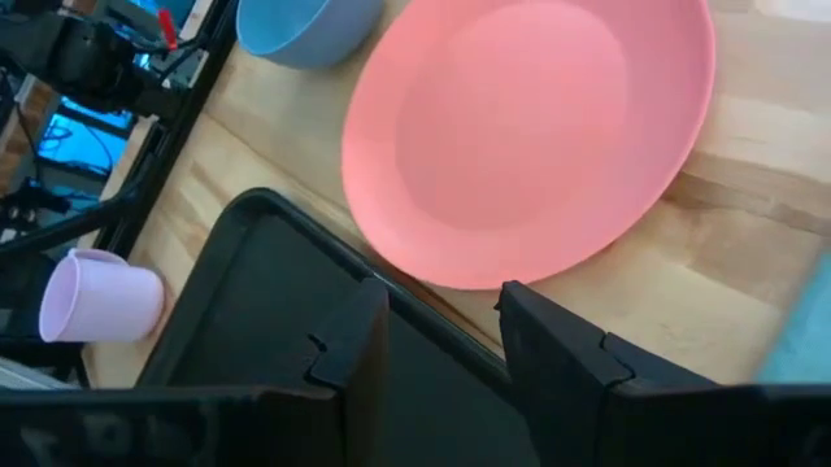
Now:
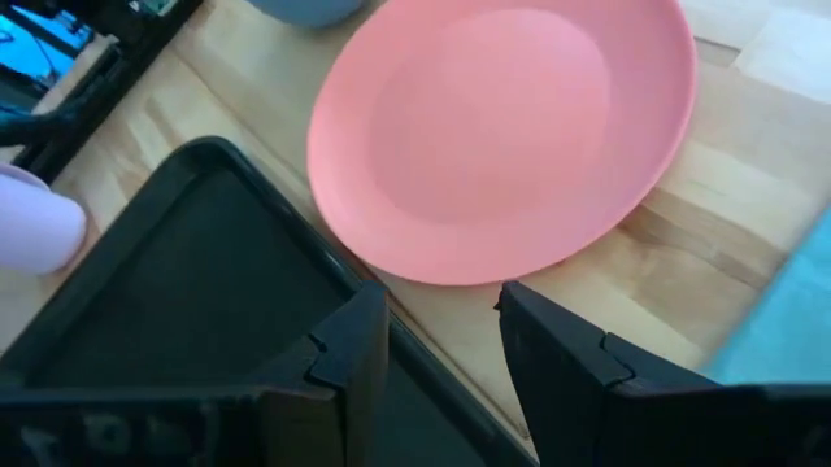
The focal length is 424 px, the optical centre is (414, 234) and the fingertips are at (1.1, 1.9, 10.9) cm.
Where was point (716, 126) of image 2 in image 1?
[745, 76]
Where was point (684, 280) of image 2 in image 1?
[743, 240]
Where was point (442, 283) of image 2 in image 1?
[491, 287]
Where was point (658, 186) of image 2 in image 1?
[696, 151]
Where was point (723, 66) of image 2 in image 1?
[743, 11]
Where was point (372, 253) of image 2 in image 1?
[420, 268]
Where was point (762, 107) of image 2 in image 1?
[795, 44]
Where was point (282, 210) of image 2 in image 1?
[333, 245]
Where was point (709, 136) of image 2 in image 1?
[740, 89]
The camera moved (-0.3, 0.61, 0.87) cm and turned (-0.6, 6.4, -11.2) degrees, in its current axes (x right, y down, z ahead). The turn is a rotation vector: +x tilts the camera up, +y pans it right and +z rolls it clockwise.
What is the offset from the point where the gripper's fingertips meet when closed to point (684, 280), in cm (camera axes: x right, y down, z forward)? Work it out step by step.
Same point in image 1: (743, 240)
Lens distortion: small
Corrected for the turn = (743, 240) rotated by (0.6, -6.4, 11.2) degrees = (667, 290)
Parallax in x = 667 − 684 = -17 px
Pixels from centre = 667 − 414 = 253 px
Depth = (focal length × move right − pixels from centre × move ahead) / parallax = (424 × (-0.3) − 253 × 0.87) / (-17) = (-127.2 − 220.11) / (-17) = -347.31 / (-17) = 20.4 cm
Right of the camera ≈ 13.2 cm
Down from the camera ≈ 2.3 cm
Offset = (right, down, depth) − fingertips = (13.2, 2.3, 20.4) − (1.1, 1.9, 10.9) = (12.1, 0.4, 9.5) cm
Would the fingertips close on that exact spot? no
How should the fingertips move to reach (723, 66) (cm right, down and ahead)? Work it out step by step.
Same point in image 1: (743, 11)
Lens distortion: small
Corrected for the turn = (743, 11) rotated by (0.6, -6.4, 11.2) degrees = (708, 82)
Parallax in y = 82 − 66 = 16 px
Pixels from centre = 82 − 234 = -152 px
Depth = (focal length × move down − pixels from centre × move ahead) / parallax = (424 × 0.61 − (-152) × 0.87) / 16 = (258.64 − (-132.24)) / 16 = 390.88 / 16 = 24.4 cm
Right of the camera ≈ 18.1 cm
Down from the camera ≈ -9.8 cm
Offset = (right, down, depth) − fingertips = (18.1, -9.8, 24.4) − (1.1, 1.9, 10.9) = (17.0, -11.7, 13.5) cm
Would the fingertips close on that exact spot? no
